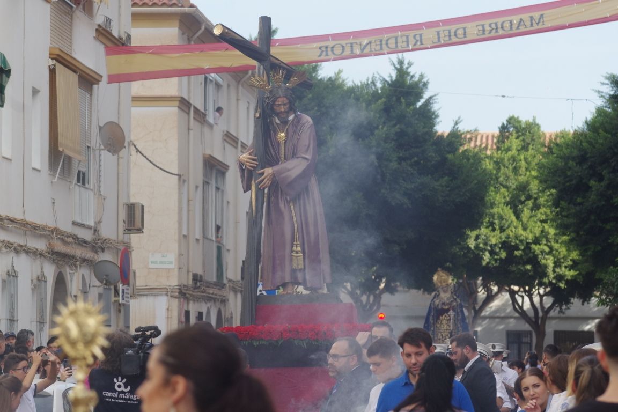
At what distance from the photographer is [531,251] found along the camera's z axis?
5059 cm

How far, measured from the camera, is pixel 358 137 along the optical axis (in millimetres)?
39500

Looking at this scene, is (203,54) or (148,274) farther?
(148,274)

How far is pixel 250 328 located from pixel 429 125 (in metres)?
29.6

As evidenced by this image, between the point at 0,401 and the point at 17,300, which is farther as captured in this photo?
the point at 17,300

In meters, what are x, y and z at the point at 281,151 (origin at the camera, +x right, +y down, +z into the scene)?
(-0.29, -0.58, 12.56)

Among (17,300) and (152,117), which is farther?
(152,117)

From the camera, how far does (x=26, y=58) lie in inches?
779

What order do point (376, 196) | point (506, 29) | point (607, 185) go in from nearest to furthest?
point (506, 29)
point (607, 185)
point (376, 196)

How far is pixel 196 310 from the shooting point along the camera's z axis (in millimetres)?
34000

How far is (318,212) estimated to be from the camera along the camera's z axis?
41.5ft

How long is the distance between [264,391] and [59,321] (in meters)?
0.59

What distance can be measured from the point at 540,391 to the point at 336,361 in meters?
1.43

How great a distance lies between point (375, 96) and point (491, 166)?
1365 centimetres

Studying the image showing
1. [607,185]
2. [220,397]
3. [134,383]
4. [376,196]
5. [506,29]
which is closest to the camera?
[220,397]

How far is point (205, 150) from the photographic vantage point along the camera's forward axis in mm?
35281

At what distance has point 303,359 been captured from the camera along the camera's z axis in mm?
10844

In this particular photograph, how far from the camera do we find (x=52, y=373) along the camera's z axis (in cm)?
824

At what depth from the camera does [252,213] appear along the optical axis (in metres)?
12.6

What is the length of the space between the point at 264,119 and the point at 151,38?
2056 centimetres

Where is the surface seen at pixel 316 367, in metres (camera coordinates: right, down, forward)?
(0.07, 1.47, 10.79)

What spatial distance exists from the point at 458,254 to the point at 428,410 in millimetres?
35882

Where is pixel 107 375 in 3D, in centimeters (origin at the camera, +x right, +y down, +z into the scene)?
(-120, 100, 706)
